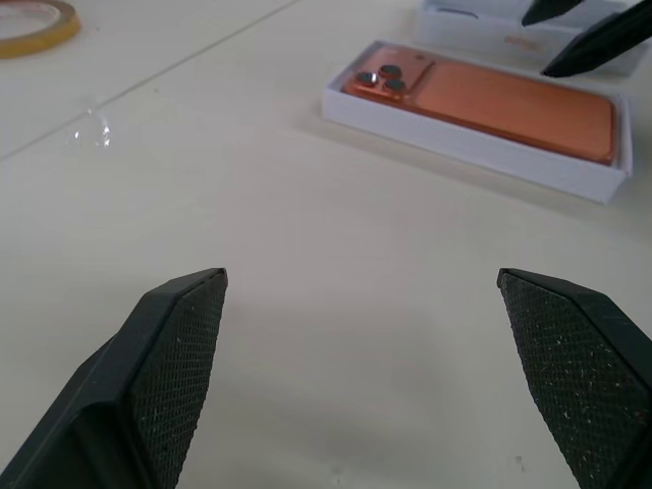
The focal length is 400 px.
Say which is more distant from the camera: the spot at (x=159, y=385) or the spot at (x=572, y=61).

The spot at (x=572, y=61).

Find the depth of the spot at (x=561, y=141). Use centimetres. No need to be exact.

Roughly 22 centimeters.

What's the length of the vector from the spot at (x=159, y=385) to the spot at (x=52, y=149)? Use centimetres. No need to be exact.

Roughly 24 centimeters.

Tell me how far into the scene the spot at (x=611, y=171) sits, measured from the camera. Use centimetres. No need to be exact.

Roughly 21 centimeters.

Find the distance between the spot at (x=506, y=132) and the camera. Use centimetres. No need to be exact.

Roughly 23 centimeters.

